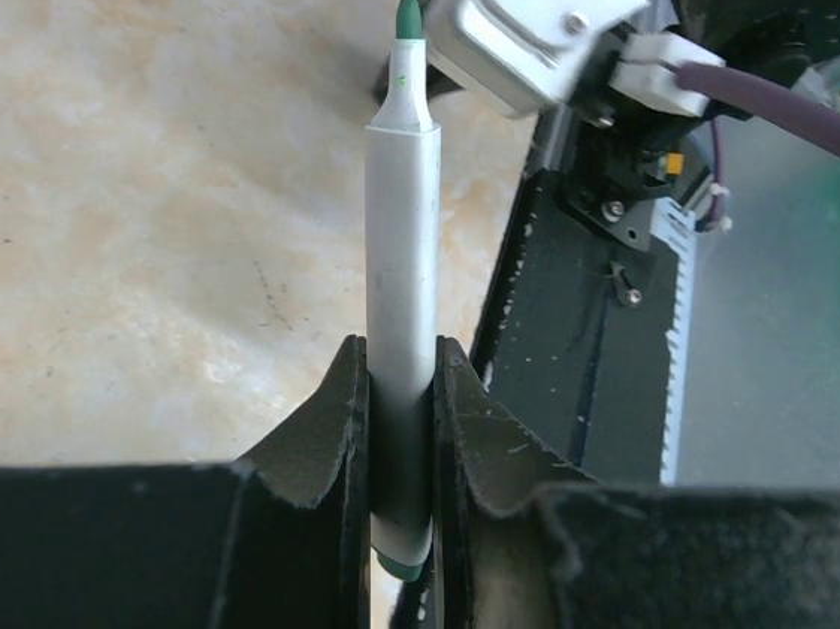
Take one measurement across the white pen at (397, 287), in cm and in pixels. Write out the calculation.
Actual size: about 1.2 cm
Edges: (366, 287), (435, 287)
Apparent size = 435 - 366 = 69 px
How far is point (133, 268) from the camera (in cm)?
24.0
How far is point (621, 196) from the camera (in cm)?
39.4
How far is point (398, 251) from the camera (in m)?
0.107
